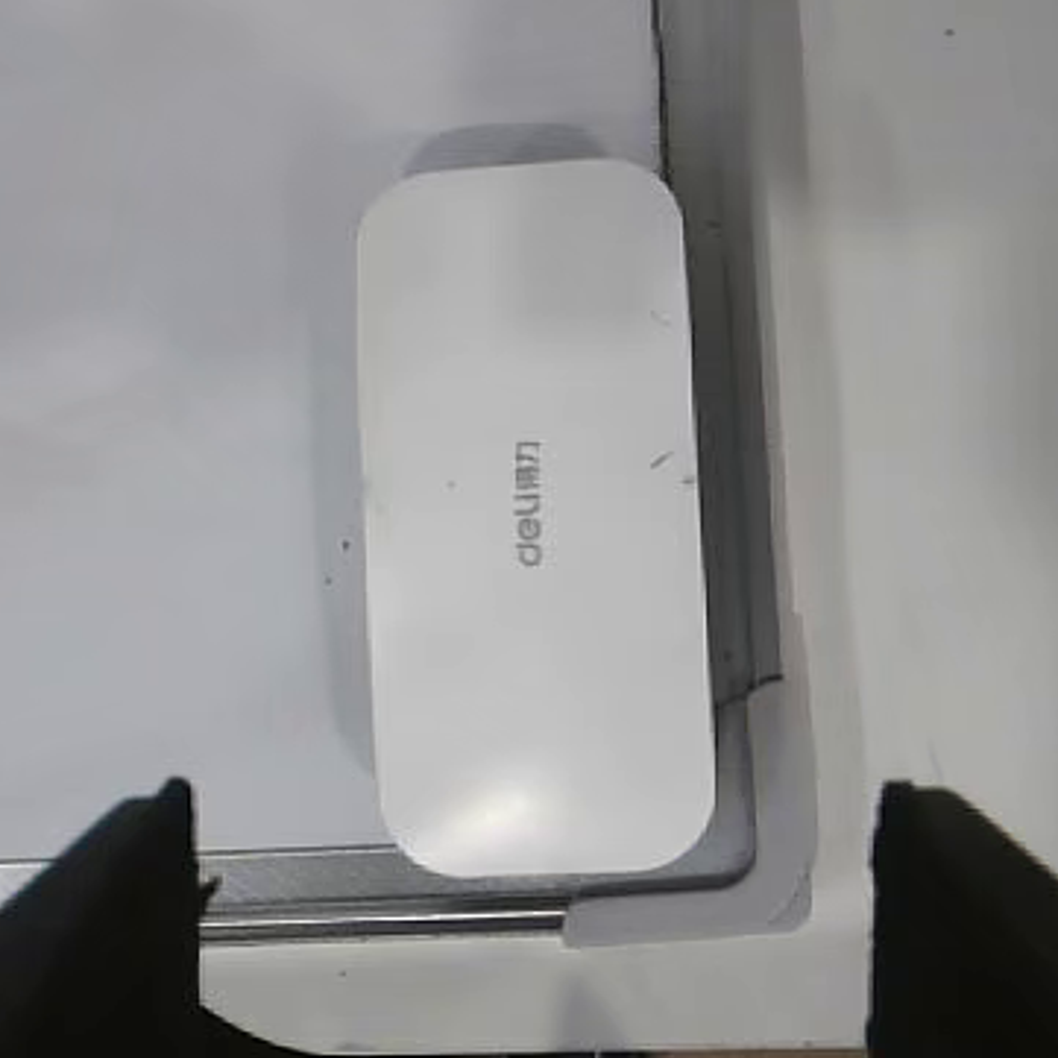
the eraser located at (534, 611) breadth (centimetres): 6.2
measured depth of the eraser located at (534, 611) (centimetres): 26.4
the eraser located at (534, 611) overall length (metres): 0.137
